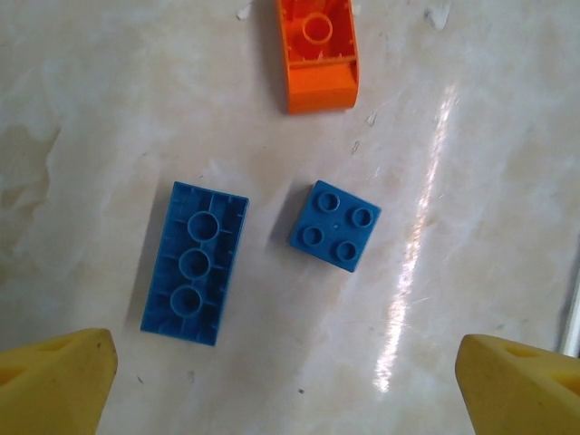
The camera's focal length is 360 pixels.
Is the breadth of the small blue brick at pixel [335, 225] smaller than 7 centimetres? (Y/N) Y
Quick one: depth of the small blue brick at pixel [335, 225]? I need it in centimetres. 15.6 centimetres
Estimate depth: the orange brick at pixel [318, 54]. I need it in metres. 0.158 metres
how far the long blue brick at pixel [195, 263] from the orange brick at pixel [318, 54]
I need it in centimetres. 10.6 centimetres
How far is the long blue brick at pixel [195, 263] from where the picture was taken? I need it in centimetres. 15.2 centimetres
